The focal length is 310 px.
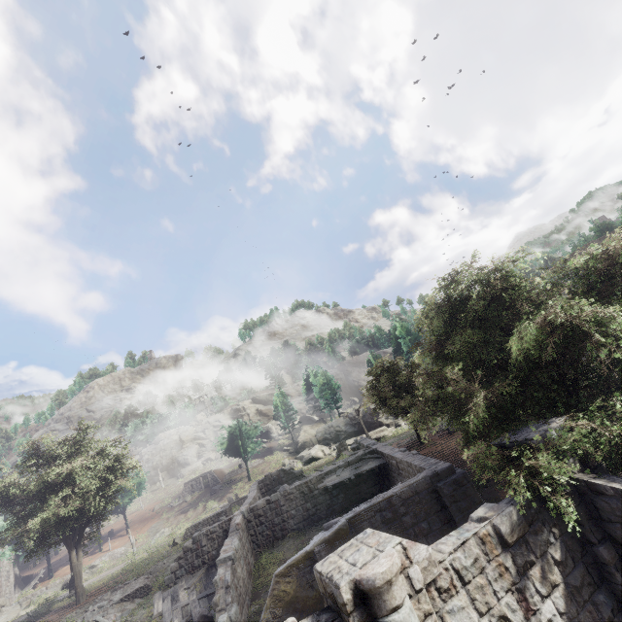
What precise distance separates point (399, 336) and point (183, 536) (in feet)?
141

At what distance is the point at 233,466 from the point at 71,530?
39.0m

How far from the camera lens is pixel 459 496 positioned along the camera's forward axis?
36.8ft

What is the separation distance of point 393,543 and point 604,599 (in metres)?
4.47

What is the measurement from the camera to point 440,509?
11.3 metres

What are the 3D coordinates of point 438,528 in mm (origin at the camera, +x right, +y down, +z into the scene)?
(4552, 7737, 11078)

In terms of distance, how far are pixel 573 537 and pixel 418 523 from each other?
5.97m

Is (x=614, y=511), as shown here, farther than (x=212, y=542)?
No

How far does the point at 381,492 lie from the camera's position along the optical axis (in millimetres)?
18625

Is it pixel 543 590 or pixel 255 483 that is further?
pixel 255 483

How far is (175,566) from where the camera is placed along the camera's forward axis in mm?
18000

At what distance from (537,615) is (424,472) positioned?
655 cm

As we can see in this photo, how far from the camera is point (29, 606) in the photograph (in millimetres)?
29234

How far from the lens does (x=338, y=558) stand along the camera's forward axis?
5.46 meters

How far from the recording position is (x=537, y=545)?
5902 millimetres

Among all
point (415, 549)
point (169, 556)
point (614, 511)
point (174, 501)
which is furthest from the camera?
point (174, 501)

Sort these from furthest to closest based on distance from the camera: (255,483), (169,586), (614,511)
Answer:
(255,483) > (169,586) > (614,511)

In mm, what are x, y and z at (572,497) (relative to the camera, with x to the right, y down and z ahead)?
(5251, 3731, 6234)

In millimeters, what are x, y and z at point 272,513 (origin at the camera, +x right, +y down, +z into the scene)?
(-2361, 12461, 19125)

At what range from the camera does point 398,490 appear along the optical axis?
11.4 m

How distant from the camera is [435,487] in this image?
37.5 ft

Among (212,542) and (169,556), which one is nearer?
(212,542)

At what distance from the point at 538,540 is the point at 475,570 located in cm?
158
